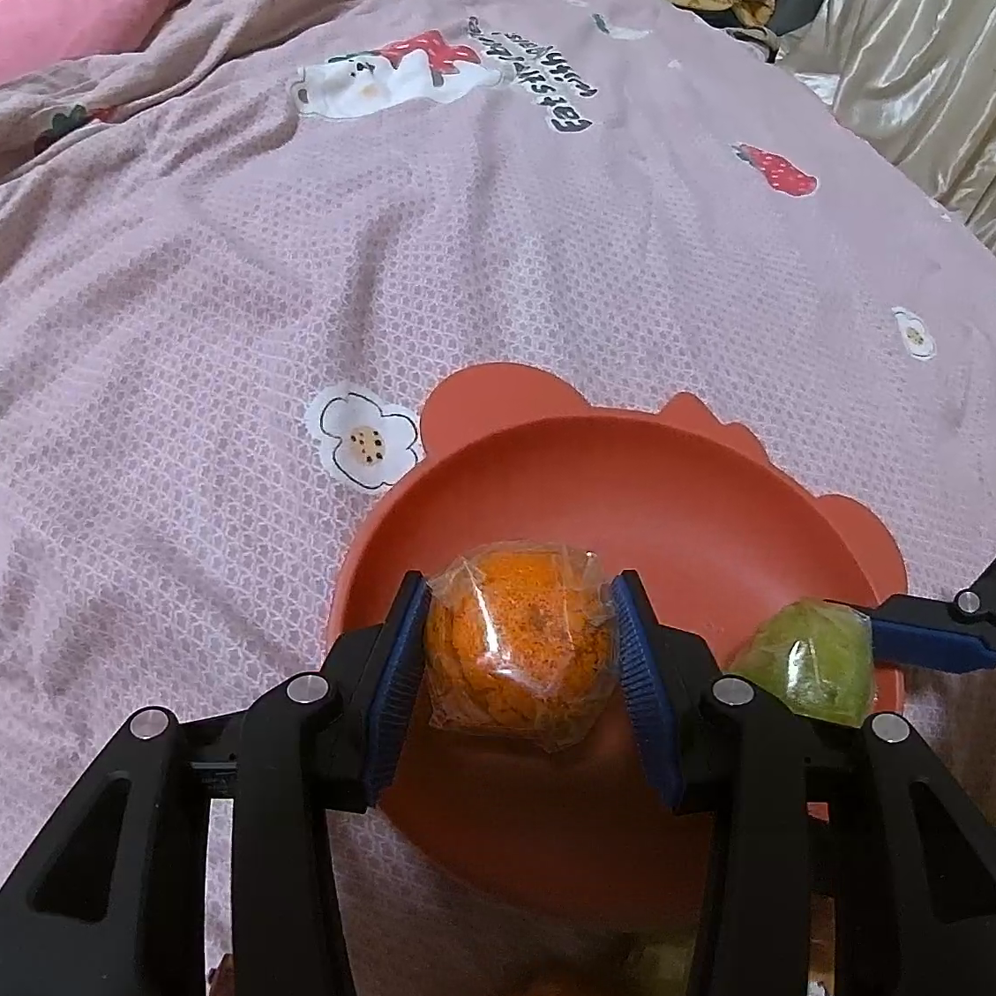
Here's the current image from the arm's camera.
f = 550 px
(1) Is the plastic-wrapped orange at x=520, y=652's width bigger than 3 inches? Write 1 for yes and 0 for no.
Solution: 0
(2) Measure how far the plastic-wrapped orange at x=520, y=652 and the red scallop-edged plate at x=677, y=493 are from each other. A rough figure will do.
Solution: 3 inches.
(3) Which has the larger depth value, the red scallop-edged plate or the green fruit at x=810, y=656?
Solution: The red scallop-edged plate.
